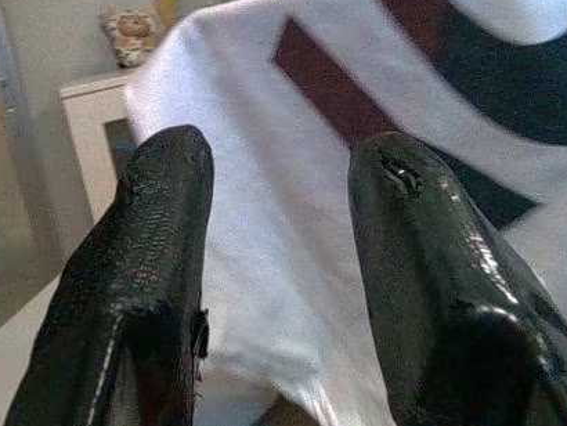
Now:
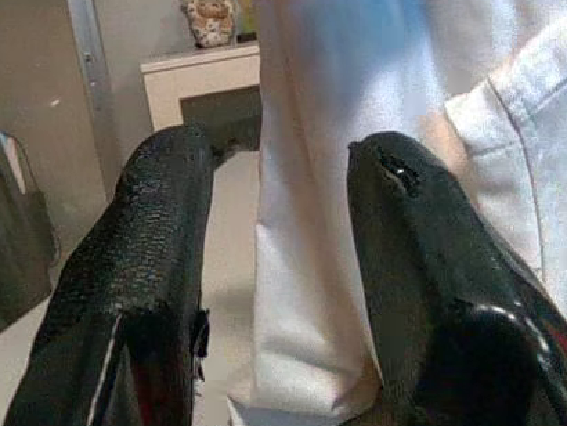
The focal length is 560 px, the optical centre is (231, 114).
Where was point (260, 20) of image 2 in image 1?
moved
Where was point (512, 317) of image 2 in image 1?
on the gripper
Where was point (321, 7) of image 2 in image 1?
moved
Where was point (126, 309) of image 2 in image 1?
on the gripper
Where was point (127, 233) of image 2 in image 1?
on the gripper
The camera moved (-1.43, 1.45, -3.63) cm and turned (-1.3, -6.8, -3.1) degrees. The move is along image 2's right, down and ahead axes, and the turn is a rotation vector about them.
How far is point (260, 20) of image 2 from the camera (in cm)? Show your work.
Match in image 1: it moved, so can't triangulate
Estimated depth ≈ 25.3 cm
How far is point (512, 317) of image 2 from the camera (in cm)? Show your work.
Match in image 1: it moves with the camera, so can't triangulate
Estimated depth ≈ 5.8 cm
